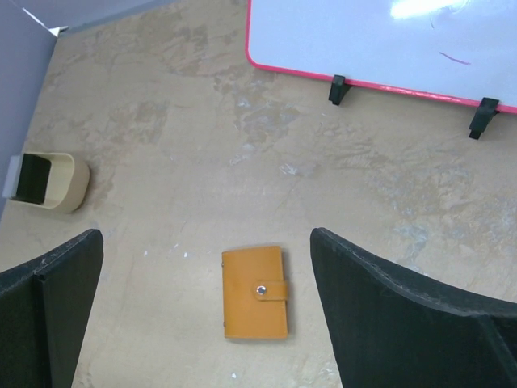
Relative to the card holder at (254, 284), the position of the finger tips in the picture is higher.
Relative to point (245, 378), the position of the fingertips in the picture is higher.
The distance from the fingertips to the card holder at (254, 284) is 11 inches.
